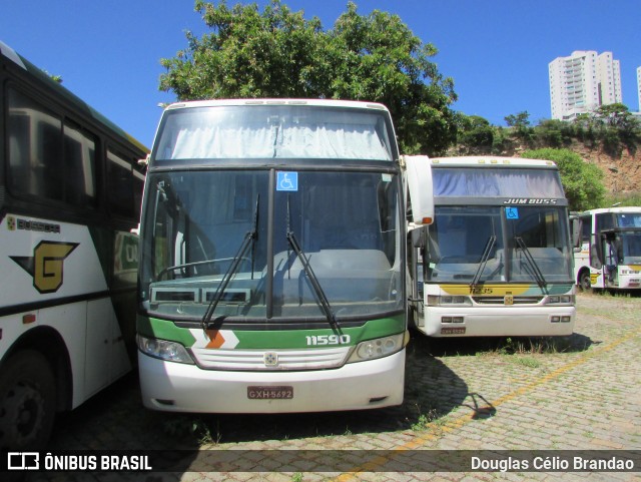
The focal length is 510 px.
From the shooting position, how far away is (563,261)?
26.2 feet

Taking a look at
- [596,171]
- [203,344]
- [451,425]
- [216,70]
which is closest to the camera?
[203,344]

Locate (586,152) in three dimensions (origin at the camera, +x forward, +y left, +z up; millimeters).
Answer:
(65188, -33924, 11244)

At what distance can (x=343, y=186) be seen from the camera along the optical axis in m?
4.66

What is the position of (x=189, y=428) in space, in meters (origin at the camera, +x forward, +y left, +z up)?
(4.50, 1.15, -1.65)

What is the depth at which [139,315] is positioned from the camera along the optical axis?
450cm

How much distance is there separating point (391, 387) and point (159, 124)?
10.7 ft

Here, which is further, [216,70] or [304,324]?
[216,70]

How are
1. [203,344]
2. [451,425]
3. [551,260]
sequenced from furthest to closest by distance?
[551,260]
[451,425]
[203,344]

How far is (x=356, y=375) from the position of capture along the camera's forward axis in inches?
168

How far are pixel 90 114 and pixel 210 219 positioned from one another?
188 cm

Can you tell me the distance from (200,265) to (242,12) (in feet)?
33.2

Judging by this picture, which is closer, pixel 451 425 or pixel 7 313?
pixel 7 313

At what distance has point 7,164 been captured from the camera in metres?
3.55

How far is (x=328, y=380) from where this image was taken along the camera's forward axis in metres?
4.21

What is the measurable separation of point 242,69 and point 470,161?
631cm

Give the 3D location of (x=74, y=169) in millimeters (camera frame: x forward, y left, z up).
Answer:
(4727, 2274, 658)

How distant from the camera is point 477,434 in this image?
472cm

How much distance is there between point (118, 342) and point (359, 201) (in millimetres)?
3090

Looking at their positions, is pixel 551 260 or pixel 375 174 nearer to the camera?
pixel 375 174

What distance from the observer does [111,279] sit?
5418 millimetres

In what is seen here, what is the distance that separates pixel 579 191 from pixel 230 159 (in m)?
40.5

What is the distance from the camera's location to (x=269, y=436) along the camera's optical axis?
4621 mm
